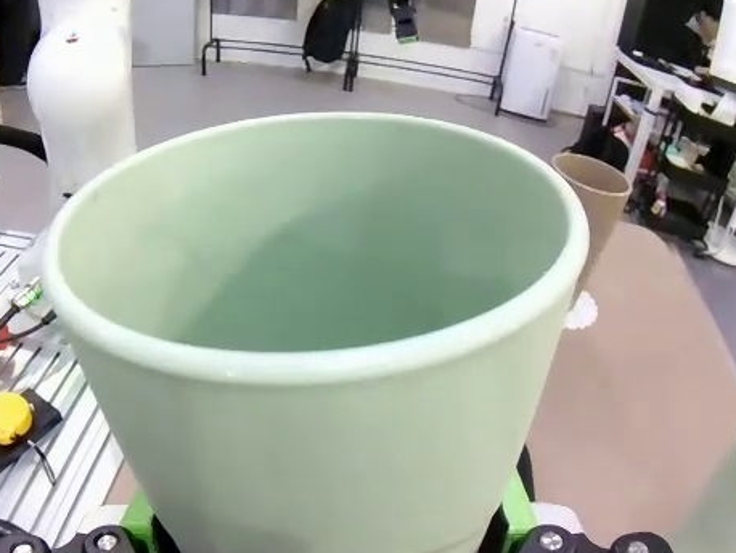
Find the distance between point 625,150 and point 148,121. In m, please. They're about 2.549 meters apart.
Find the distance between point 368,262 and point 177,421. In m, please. They're about 0.071 meters apart.
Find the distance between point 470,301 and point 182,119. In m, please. They're about 3.215 meters apart.
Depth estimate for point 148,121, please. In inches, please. Point 148,121 sits about 117.2 inches away.
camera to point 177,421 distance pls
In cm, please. The camera is 6.3 centimeters from point 177,421.
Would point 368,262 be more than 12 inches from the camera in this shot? No
